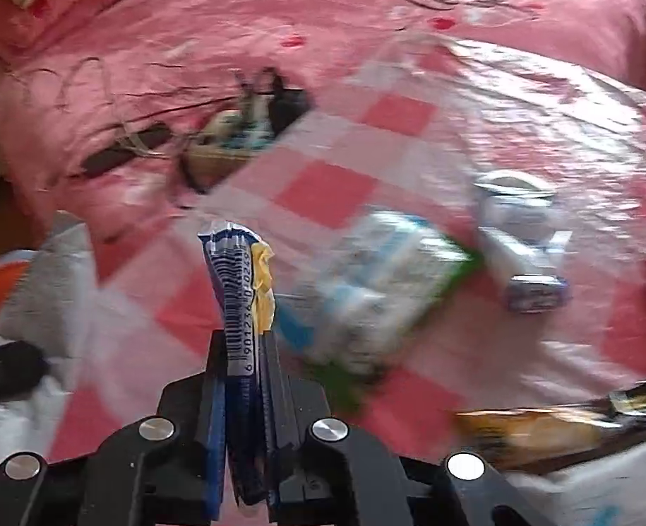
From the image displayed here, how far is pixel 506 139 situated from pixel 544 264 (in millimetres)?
142

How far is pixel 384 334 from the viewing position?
7.69 inches

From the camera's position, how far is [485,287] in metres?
0.229

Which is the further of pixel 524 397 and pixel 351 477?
pixel 524 397

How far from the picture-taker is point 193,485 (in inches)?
2.71

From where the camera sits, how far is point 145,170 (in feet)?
1.697

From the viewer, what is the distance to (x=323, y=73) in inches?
24.38

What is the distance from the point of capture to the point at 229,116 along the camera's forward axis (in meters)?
0.513

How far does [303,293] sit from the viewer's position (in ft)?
0.680

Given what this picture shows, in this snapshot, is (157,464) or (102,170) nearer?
(157,464)

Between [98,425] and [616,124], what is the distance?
0.442 metres

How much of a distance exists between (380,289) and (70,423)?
18.2 cm

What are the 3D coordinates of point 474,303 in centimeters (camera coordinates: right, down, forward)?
(8.2, 2.2, 22.4)

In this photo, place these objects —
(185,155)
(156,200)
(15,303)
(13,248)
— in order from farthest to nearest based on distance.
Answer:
(13,248)
(185,155)
(156,200)
(15,303)

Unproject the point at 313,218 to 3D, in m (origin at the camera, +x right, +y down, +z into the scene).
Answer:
(-0.006, -0.028, 0.280)

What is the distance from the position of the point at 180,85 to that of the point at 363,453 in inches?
29.15

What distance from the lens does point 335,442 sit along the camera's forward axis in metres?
0.078

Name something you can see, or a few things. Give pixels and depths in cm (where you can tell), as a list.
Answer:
- small silver pouch (521, 233): 22.2 cm
- white bag (642, 517)
